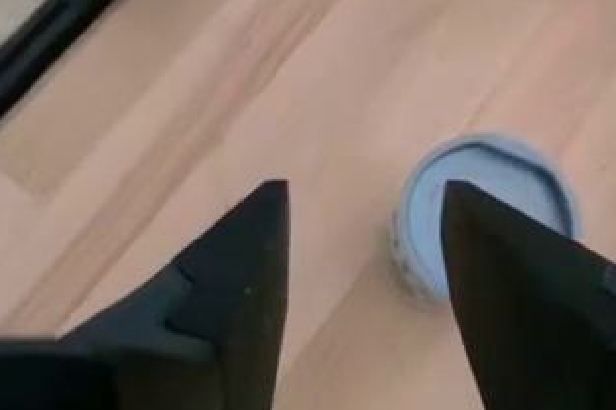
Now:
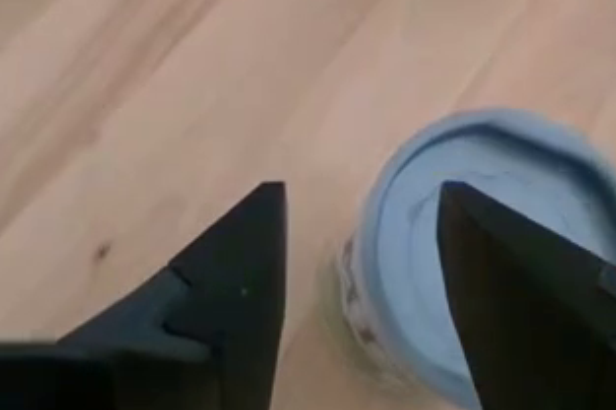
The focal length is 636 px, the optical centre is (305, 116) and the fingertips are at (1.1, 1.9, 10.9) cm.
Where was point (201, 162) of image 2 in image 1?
[294, 156]
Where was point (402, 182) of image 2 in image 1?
[425, 181]
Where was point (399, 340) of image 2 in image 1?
[426, 273]
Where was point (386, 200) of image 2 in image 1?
[415, 191]
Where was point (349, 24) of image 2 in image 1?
[399, 51]
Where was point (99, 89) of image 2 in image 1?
[221, 106]
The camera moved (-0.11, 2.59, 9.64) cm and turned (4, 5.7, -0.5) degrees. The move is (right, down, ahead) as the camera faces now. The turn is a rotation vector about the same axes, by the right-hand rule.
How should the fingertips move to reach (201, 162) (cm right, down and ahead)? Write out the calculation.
Match in image 1: (294, 156)
Lens distortion: small
Corrected for the turn = (294, 156) rotated by (-4, -5.7, 0.5) degrees = (230, 201)
Shift in y = 201 - 162 = 39 px
Pixels from centre = 201 - 116 = 85 px
Depth = (focal length · move down - pixels from centre · move ahead) / shift = (636 · 2.59 - 85 · 9.64) / 39 = (1647.24 - 819.4) / 39 = 827.84 / 39 = 21.2 cm
Right of the camera = (x - centre x) · depth / focal length = (201 - 305) · 21.2 / 636 = -3.5 cm
Down from the camera = (y - centre y) · depth / focal length = (162 - 116) · 21.2 / 636 = 1.5 cm
Offset = (right, down, depth) - fingertips = (-3.5, 1.5, 21.2) - (1.1, 1.9, 10.9) = (-4.6, -0.4, 10.3) cm
Between the fingers? no
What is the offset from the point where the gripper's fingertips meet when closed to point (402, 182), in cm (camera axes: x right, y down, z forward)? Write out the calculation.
Match in image 1: (425, 181)
Lens distortion: small
Corrected for the turn = (425, 181) rotated by (-4, -5.7, 0.5) degrees = (361, 226)
Shift in y = 226 - 182 = 44 px
Pixels from centre = 226 - 116 = 110 px
Depth = (focal length · move down - pixels from centre · move ahead) / shift = (636 · 2.59 - 110 · 9.64) / 44 = (1647.24 - 1060.4) / 44 = 586.84 / 44 = 13.3 cm
Right of the camera = (x - centre x) · depth / focal length = (402 - 305) · 13.3 / 636 = 2.0 cm
Down from the camera = (y - centre y) · depth / focal length = (182 - 116) · 13.3 / 636 = 1.4 cm
Offset = (right, down, depth) - fingertips = (2.0, 1.4, 13.3) - (1.1, 1.9, 10.9) = (0.9, -0.5, 2.4) cm
Between the fingers? no
